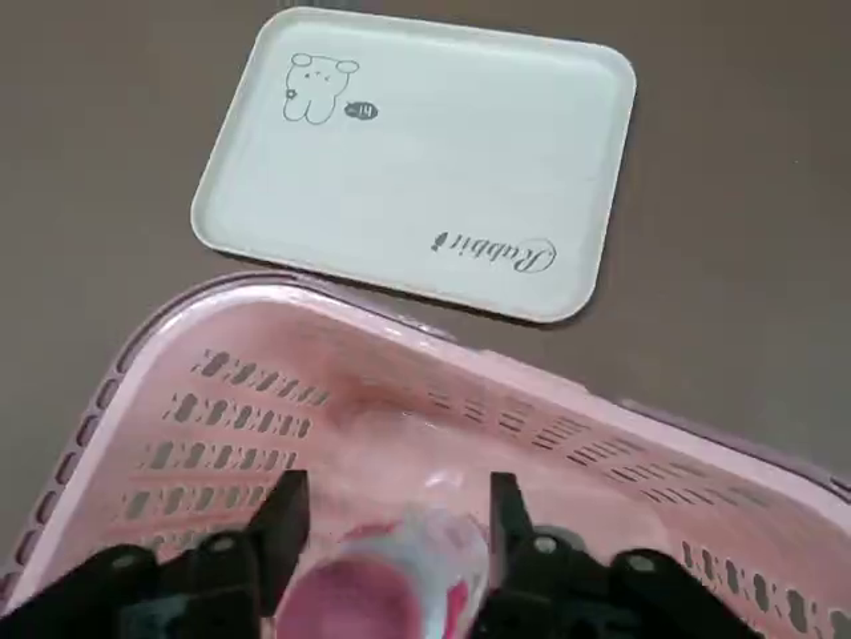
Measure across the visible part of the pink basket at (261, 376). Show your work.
Real size ≈ 25.2 cm
Edge pixels: (73, 436), (787, 466)
Apparent size = √((787 − 73)² + (466 − 436)²) = 715 px
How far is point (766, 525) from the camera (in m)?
0.19
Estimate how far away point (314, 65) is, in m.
0.43
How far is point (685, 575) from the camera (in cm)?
9.5
